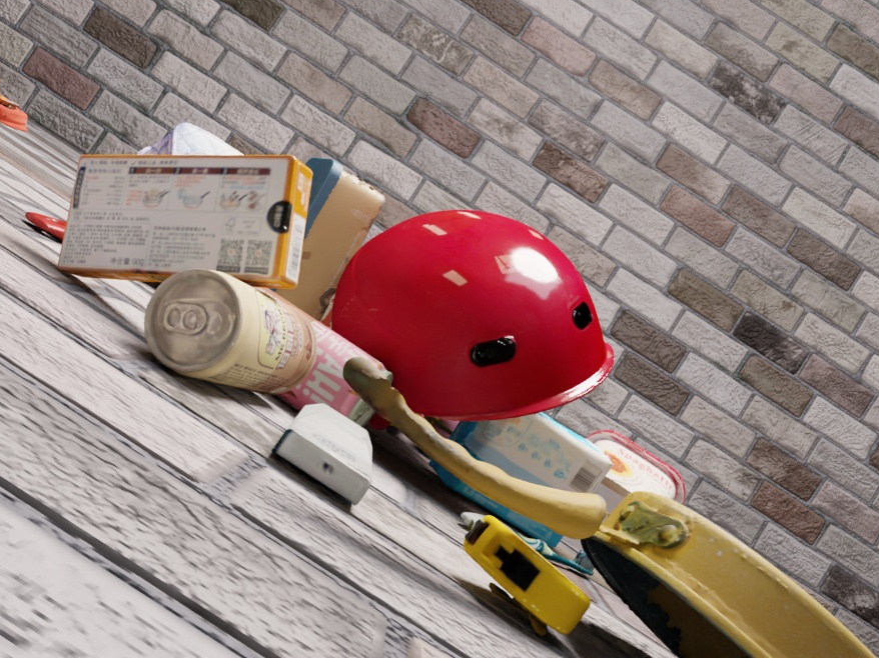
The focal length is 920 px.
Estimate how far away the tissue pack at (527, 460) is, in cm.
74.9
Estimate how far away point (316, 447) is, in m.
0.47
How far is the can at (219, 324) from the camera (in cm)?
52.8
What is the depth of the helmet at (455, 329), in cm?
70.8
